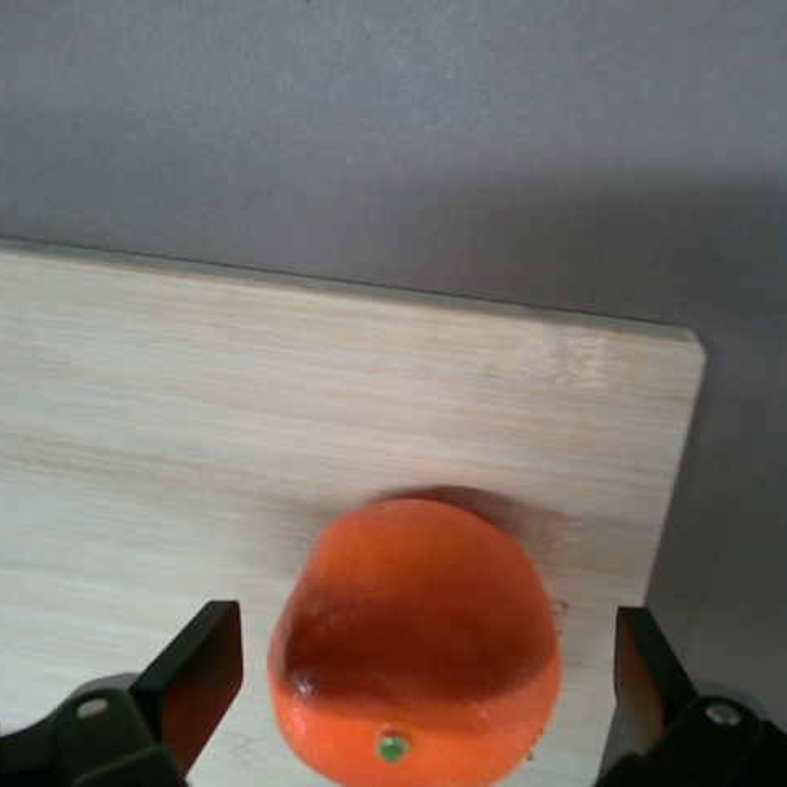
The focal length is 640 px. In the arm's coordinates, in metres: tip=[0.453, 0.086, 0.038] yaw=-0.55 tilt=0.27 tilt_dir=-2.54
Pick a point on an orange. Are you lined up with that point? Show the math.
Orange: at (417, 648)
Spot straight below the gripper: (429, 640)
Gap right in the image ≈ 0.002 m
Gap up in the image ≈ 0.016 m
Image right, in the arm's axes = (cos(yaw), sin(yaw)) = (cos(-0.55), sin(-0.55)) = (0.853, -0.523)
Image up, in the arm's axes = (-sin(yaw), cos(yaw)) = (0.523, 0.853)
Move = gap right * image right + gap up * image up = 0.002 * (0.853, -0.523) + 0.016 * (0.523, 0.853) = (0.010, 0.013) m
Target = tip + move = (0.453, 0.086) + (0.010, 0.013) = (0.463, 0.099) m
Length of the move = sqrt(0.010^2 + 0.013^2) = 0.016 m
Lined up (within 0.02 m)? 0.016 < 0.02, so yes
